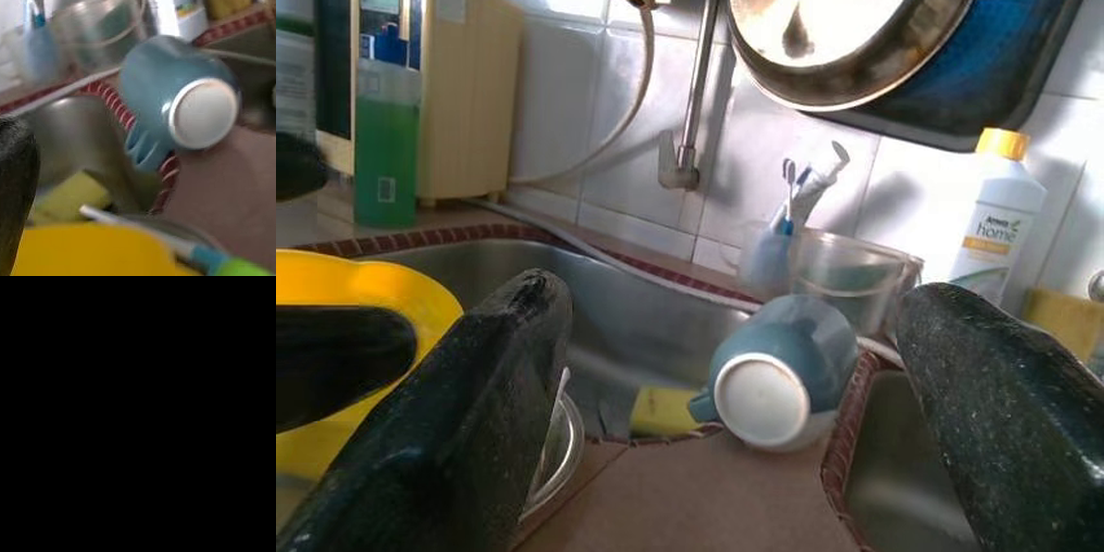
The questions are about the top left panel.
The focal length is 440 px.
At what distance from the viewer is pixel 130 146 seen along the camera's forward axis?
1.270 feet

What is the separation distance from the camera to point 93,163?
1.959 feet

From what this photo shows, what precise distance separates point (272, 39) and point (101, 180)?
12.58 inches

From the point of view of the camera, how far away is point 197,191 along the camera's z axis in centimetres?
31.0

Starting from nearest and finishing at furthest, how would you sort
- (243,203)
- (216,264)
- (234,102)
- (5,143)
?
(5,143)
(216,264)
(243,203)
(234,102)

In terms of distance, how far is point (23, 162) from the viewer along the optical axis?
9.3cm

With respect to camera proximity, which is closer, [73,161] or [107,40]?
[107,40]

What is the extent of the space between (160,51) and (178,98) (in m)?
0.06

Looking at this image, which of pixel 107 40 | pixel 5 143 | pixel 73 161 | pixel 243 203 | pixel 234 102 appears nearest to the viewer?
pixel 5 143

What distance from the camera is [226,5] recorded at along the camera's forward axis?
64.5cm

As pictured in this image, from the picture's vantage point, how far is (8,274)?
8.8 cm

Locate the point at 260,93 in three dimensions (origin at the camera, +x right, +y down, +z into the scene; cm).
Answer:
(18.2, -6.8, 64.9)

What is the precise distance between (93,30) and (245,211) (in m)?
0.32

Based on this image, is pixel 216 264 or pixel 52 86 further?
pixel 52 86

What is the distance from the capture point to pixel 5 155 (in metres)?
0.08

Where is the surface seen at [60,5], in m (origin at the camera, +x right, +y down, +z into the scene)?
(-0.110, -0.186, 0.604)

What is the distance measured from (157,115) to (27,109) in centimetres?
27.3

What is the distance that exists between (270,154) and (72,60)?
31.3cm

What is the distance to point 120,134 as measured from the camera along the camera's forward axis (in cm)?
47.7

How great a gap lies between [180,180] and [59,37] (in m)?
0.30

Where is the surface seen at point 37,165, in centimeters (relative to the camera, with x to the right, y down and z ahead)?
(-2.4, 0.6, 10.5)

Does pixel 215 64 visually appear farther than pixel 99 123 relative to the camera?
No

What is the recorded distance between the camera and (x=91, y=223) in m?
0.21
